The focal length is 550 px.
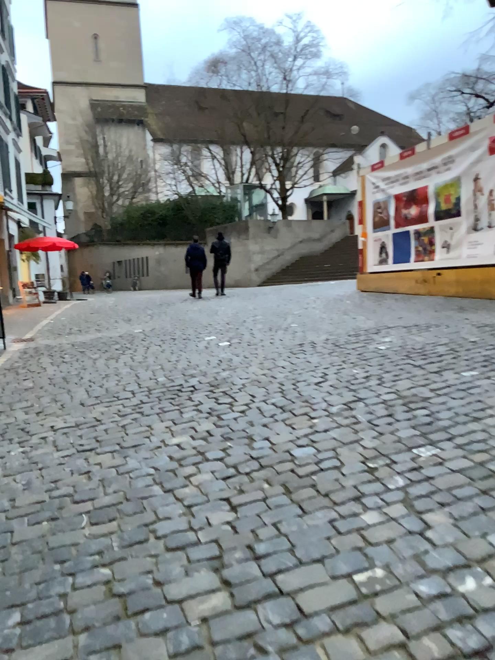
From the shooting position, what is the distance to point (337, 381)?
4535 millimetres

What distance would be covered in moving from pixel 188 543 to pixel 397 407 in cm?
198

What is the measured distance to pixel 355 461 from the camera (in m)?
3.03

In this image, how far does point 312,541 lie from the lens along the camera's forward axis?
2.29 m

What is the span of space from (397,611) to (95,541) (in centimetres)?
134

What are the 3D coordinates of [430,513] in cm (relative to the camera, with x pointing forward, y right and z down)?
(242, 82, 84)

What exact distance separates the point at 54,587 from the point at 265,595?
2.77 ft

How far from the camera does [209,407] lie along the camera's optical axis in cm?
424

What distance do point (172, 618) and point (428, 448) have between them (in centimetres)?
179

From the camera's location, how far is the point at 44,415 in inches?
177

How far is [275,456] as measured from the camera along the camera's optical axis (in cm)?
321

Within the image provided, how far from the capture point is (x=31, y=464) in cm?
345

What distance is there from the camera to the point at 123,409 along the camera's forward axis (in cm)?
442

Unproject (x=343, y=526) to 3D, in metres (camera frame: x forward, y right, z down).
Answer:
(2.39, 0.42, 0.89)

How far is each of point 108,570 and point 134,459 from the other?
1.16 metres

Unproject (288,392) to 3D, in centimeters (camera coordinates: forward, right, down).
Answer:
(441, 34, 56)

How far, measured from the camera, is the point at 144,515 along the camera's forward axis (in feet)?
8.73

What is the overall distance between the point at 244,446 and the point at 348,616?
1636 mm
